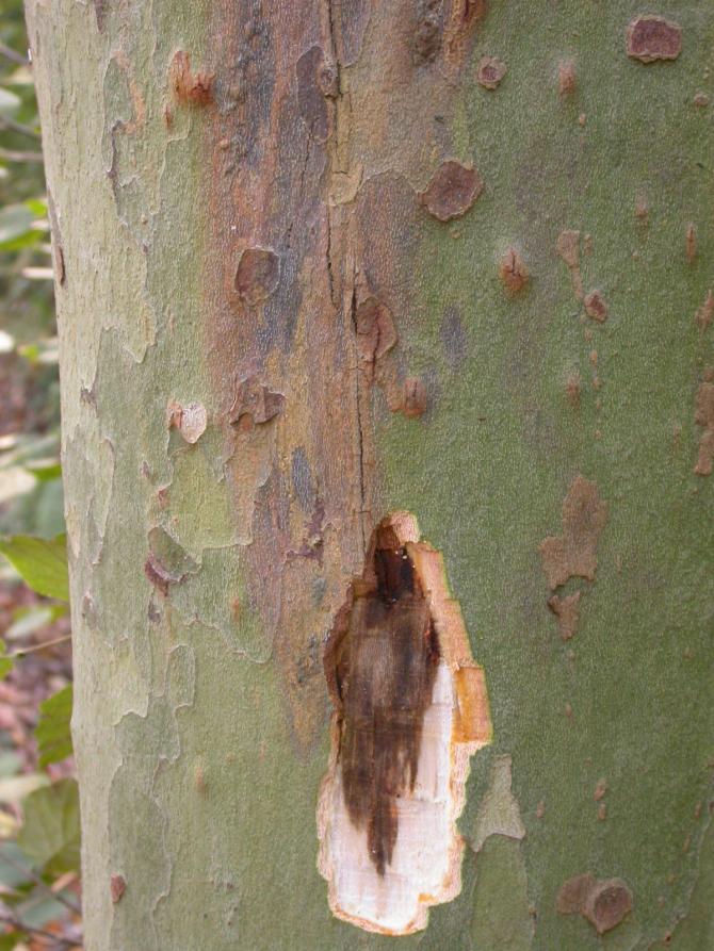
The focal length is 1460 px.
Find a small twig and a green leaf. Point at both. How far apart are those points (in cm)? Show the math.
Small twig: at (41, 646), depth ≈ 67.7 cm
Green leaf: at (52, 827), depth ≈ 71.1 cm
Difference across the image ≈ 9.2 cm
Depth difference = 71.1 − 67.7 = 3.4 cm
Distance = √(difference across the image² + depth difference²) = √(9.2² + 3.4²) = 9.8 cm
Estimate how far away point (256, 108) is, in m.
0.42
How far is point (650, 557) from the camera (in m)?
0.41
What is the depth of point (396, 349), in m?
0.41
